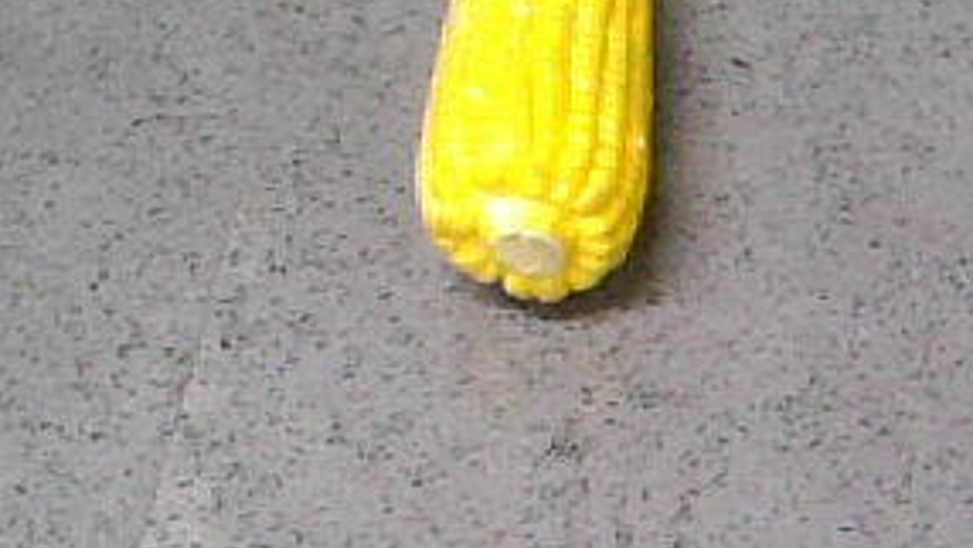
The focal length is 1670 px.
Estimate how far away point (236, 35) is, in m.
0.46
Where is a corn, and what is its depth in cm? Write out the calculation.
Pixel: (532, 178)
Endpoints: (445, 33), (650, 67)
Apparent span = sqrt((650 - 445)^2 + (67 - 33)^2) = 208 px
True span ≈ 4.8 cm
Distance = focal length * true span / apparent span = 1670 * 4.8 / 208 = 38.5 cm
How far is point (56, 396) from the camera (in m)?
0.37
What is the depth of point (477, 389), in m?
0.37
